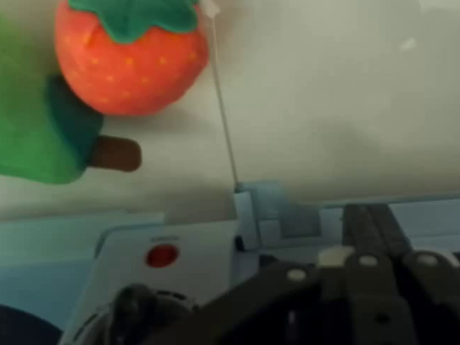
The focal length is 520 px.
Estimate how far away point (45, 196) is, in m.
0.247
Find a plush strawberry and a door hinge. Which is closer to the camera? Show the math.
Plush strawberry: pixel (132, 65), depth ≈ 16.0 cm
Door hinge: pixel (256, 214), depth ≈ 20.8 cm
Compare the depths: 16.0 < 20.8
Answer: plush strawberry
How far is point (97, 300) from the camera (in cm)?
18.4
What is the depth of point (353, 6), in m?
0.195
